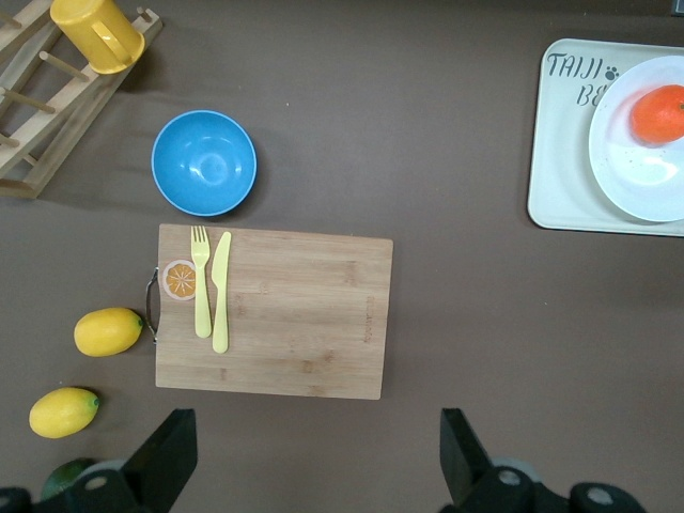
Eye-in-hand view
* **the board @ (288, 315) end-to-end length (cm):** 34.2
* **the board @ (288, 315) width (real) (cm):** 23.7
